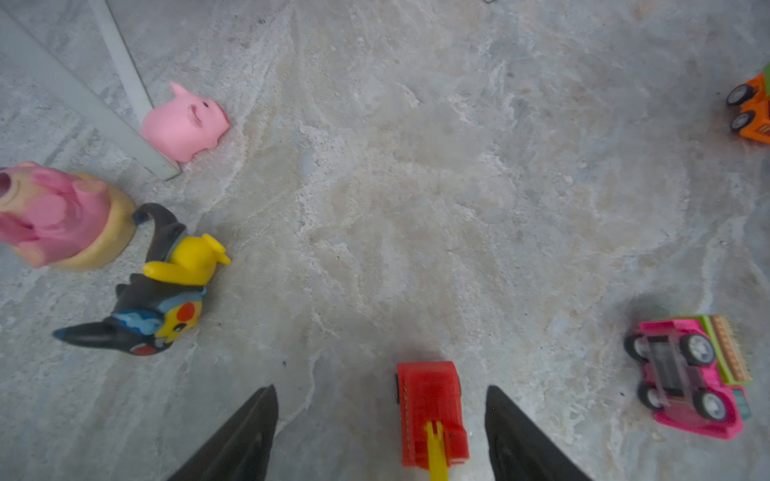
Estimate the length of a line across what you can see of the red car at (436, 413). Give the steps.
Physical size ≈ 2.7 cm
Edge pixels: (400, 417), (461, 411)
Size in the image = √((461 − 400)² + (417 − 411)²) = 61 px
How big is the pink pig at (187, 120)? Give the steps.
Physical size ≈ 4.1 cm
Edge pixels: (165, 155), (203, 98)
Size in the image = √((203 − 165)² + (155 − 98)²) = 69 px
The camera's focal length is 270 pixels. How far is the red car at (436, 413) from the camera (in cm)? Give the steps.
Distance = focal length × physical size / size in the image = 270 × 2.7 / 61 = 12.0 cm
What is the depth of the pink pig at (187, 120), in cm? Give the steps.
Distance = focal length × physical size / size in the image = 270 × 4.1 / 69 = 16.0 cm
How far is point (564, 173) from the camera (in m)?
0.182
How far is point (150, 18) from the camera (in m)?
0.221
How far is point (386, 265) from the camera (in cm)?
16.2
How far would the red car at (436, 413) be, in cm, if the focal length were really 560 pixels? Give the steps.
Distance = focal length × physical size / size in the image = 560 × 2.7 / 61 = 24.8 cm
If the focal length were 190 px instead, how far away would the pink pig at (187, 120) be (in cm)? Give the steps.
Distance = focal length × physical size / size in the image = 190 × 4.1 / 69 = 11.3 cm
